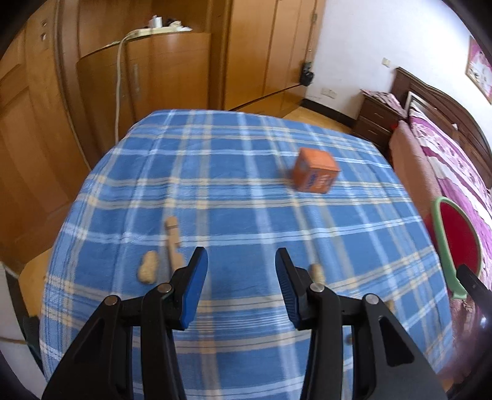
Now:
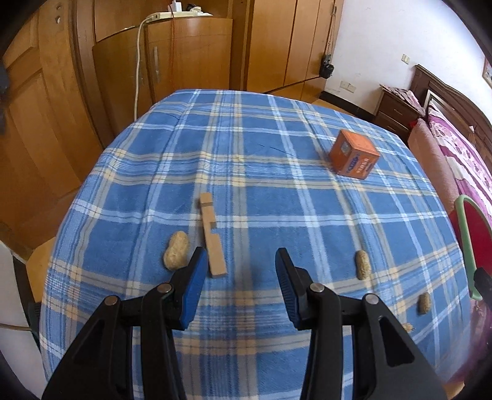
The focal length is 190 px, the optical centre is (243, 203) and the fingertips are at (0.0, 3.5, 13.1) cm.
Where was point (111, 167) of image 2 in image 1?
[93, 193]
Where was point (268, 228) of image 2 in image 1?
[226, 246]
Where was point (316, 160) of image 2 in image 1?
[277, 179]
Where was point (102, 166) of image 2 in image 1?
[86, 192]
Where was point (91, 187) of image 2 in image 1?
[77, 211]
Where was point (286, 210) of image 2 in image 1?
[243, 228]
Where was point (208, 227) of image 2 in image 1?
[174, 247]
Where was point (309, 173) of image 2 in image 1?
[268, 192]
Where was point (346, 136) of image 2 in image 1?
[305, 155]
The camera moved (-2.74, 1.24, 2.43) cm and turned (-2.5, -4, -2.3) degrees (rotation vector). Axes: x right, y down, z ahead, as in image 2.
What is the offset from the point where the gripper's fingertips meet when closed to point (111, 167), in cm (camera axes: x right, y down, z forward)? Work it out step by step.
Same point in image 1: (93, 193)
Lens distortion: too large to triangulate
Depth ≈ 17.6 cm
Right of the camera ≈ -15.2 cm
Down from the camera ≈ -4.2 cm
Offset = (right, down, depth) - fingertips = (-15.2, -4.2, 17.6) - (0.0, 3.5, 13.1) = (-15.2, -7.7, 4.5) cm
If I closed now, would that point be between the fingertips? no
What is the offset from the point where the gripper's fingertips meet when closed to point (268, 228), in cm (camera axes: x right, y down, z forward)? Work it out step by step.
Same point in image 1: (226, 246)
Lens distortion: small
Corrected for the turn = (226, 246) rotated by (2.5, 4, 2.3) degrees = (238, 237)
Shift in x = 238 - 268 = -30 px
Pixels from centre = 238 - 243 = -5 px
Depth = (focal length · move right - pixels from centre · move ahead) / shift = (190 · (-2.74) - (-5) · 2.43) / (-30) = (-520.6 - (-12.15)) / (-30) = -508.45 / (-30) = 16.9 cm
Right of the camera = (x - centre x) · depth / focal length = (268 - 243) · 16.9 / 190 = 2.2 cm
Down from the camera = (y - centre y) · depth / focal length = (228 - 203) · 16.9 / 190 = 2.2 cm
Offset = (right, down, depth) - fingertips = (2.2, 2.2, 16.9) - (0.0, 3.5, 13.1) = (2.2, -1.3, 3.8) cm
If I closed now, would that point be between the fingertips? no
